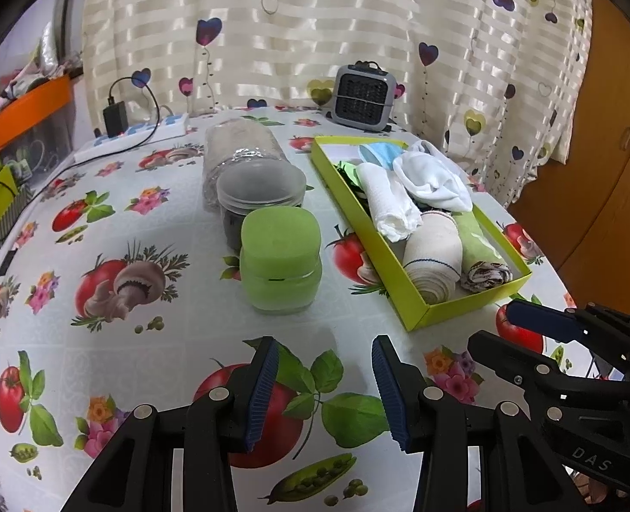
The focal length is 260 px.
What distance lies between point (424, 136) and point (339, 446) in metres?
0.72

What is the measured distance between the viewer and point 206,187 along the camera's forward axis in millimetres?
225

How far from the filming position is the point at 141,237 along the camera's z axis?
0.22m

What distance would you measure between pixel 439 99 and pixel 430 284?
22.70 inches

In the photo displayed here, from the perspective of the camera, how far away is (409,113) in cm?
61.5

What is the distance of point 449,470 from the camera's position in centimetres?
4.1

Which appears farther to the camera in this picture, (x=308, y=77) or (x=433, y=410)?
(x=308, y=77)

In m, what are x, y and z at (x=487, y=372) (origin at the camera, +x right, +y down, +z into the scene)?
(0.134, 0.088, 0.159)

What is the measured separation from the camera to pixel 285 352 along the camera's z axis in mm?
163

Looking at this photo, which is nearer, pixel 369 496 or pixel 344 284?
pixel 369 496

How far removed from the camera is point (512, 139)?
0.65 metres

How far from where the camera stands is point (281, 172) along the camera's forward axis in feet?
0.67

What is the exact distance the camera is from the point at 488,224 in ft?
0.81

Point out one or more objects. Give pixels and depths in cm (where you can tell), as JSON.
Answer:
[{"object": "green jar", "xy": [281, 258], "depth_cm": 14.2}, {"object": "clear lid", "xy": [260, 198]}]

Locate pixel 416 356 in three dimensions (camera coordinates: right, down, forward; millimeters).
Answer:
(72, 70, 168)

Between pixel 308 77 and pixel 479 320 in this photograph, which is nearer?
pixel 479 320

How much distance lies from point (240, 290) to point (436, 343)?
0.506 feet

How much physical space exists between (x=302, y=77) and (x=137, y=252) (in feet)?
1.72
